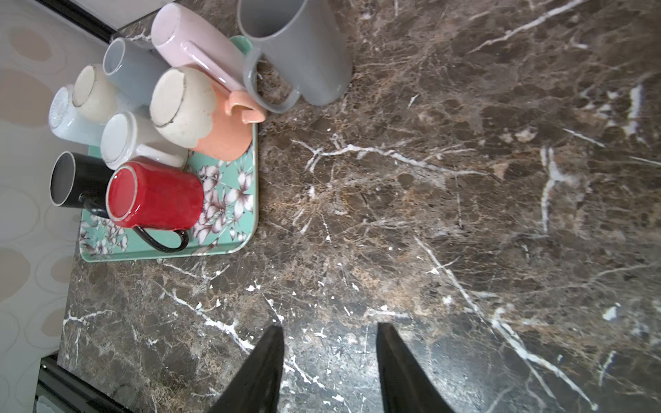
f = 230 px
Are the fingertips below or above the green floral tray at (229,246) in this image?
below
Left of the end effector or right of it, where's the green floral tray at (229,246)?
left
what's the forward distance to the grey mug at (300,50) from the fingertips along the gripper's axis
19.4 centimetres
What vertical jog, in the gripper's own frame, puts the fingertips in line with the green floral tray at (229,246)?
11.0 centimetres down
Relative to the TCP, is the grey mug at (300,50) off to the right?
nope
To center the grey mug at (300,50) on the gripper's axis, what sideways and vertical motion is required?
2.5 centimetres left; 11.0 centimetres up
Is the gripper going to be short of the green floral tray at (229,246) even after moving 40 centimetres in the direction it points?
nope
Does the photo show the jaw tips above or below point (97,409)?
above
